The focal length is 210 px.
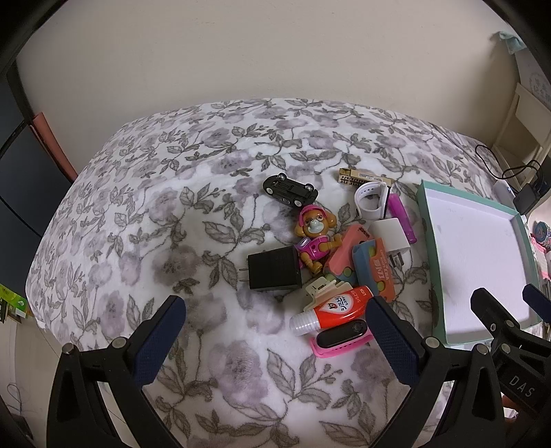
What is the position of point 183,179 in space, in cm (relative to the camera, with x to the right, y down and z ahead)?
(-15.9, -10.1, 33.3)

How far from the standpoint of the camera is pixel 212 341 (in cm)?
20.6

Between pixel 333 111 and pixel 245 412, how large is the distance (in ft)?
1.851

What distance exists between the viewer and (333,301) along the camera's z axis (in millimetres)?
173

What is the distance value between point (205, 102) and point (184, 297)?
0.570 m

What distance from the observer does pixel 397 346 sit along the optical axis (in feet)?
0.234

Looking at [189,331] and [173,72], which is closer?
[189,331]

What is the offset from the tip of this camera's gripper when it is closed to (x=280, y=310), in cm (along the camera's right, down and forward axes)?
(0.7, 4.4, 8.9)

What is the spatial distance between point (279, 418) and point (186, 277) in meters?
0.199

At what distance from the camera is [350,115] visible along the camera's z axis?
40.6 centimetres

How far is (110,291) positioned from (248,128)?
1.326 ft

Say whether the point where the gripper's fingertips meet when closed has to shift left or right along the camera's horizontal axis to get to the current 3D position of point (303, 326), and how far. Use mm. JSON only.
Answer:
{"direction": "right", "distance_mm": 24}

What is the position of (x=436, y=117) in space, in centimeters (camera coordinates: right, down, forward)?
(46.5, -34.5, 40.2)

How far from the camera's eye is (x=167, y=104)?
53.4 centimetres

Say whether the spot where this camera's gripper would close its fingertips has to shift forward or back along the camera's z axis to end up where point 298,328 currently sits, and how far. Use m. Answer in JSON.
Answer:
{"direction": "forward", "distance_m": 0.037}

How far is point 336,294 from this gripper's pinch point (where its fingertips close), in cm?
8.3

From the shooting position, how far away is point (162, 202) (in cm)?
31.9

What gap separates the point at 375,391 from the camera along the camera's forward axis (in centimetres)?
16.0

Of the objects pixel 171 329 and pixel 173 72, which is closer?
pixel 171 329

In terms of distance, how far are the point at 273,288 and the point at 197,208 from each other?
17.5cm

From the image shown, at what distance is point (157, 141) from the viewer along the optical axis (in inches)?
17.29

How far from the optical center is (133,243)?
284mm

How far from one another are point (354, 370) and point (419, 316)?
0.100 meters

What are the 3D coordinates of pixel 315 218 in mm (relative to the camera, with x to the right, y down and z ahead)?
(46, -21, 238)

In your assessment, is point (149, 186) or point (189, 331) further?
point (149, 186)

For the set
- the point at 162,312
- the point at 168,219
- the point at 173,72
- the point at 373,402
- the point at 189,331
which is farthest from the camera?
the point at 173,72

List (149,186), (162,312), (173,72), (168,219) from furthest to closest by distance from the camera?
(173,72) → (149,186) → (168,219) → (162,312)
